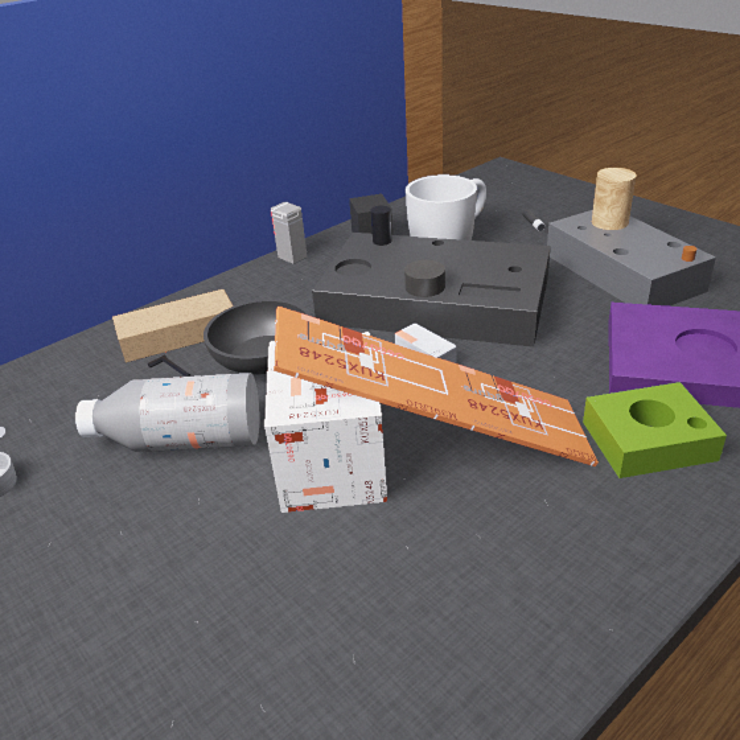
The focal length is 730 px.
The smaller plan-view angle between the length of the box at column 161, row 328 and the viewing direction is 70 degrees.
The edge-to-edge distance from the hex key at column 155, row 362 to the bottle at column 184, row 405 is 0.062 m.
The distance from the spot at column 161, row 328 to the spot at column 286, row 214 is 0.206 m.
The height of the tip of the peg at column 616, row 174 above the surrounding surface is 0.055 m.
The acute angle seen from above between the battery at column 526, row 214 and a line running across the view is 76 degrees.
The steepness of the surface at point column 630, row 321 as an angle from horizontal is 0 degrees.
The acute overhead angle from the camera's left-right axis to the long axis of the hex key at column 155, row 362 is 46 degrees.
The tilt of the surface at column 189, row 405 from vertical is 50 degrees.
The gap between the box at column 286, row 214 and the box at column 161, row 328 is 0.117 m.
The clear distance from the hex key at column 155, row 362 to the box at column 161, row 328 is 0.010 m.
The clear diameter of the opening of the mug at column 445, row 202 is 0.073 m.
